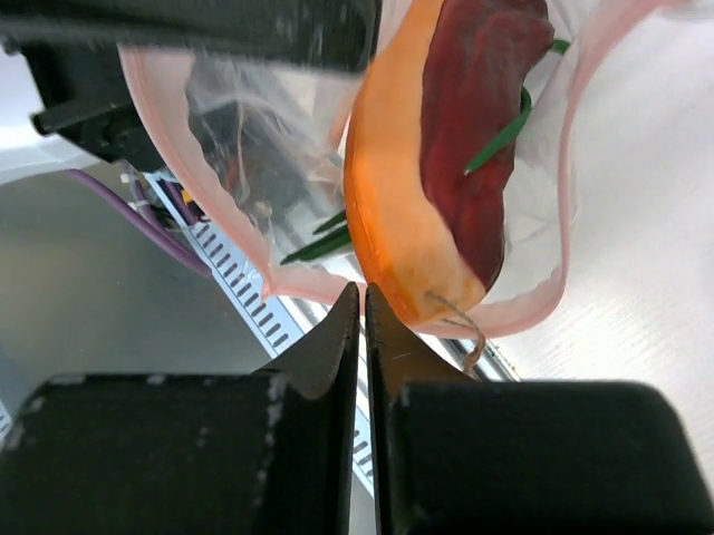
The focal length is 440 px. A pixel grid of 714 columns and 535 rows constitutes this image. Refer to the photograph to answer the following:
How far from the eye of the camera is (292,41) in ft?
0.252

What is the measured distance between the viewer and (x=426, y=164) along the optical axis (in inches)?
7.69

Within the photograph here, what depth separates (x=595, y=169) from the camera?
0.290 m

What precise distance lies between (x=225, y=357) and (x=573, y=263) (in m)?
0.296

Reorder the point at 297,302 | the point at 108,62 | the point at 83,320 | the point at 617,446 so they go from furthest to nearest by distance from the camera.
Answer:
the point at 83,320 → the point at 297,302 → the point at 108,62 → the point at 617,446

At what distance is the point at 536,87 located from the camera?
0.284 meters

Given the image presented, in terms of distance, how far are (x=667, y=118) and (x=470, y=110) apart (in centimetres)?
15.9

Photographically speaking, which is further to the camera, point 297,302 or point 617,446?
point 297,302

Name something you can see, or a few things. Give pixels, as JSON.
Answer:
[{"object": "green scallion", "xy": [508, 133]}]

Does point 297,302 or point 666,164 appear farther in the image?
point 297,302

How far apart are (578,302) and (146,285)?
37.5cm

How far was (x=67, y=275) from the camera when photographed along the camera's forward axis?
17.47 inches

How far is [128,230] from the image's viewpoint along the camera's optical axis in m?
0.422

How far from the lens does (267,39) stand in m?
0.077

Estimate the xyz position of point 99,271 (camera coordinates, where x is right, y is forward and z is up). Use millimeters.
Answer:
(-262, 432, -1)

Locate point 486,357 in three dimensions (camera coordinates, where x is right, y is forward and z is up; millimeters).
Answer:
(91, 319, -64)

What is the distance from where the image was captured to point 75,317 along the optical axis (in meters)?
0.443

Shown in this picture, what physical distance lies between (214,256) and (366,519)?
257 mm
